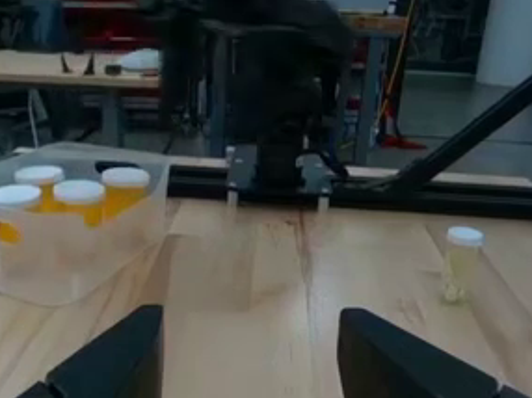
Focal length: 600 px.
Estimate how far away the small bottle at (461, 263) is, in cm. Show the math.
Real size ~ 6.5 cm
Endpoints: (456, 301), (466, 227)
Size in the image = sqrt((466 - 456)**2 + (301 - 227)**2) = 75 px
Distance = focal length * real size / size in the image = 600 * 6.5 / 75 = 52.0 cm
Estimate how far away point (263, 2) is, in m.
0.423
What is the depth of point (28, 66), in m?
2.396
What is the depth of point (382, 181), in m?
0.728
